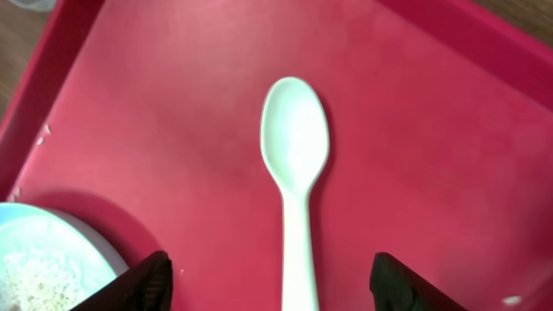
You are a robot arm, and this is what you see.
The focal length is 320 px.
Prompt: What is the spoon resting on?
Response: The spoon is resting on the tray.

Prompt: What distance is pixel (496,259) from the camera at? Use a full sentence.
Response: The range from the camera to pixel (496,259) is 14.9 cm.

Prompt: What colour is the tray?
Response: Red

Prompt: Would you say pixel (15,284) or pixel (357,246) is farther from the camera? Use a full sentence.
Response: Of the two, pixel (15,284) and pixel (357,246), the farther is pixel (15,284).

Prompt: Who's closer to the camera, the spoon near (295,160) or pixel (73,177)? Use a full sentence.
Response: When the spoon near (295,160) and pixel (73,177) are compared by distance to the camera, the closer is the spoon near (295,160).

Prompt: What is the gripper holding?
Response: The gripper does not appear to be holding anything.

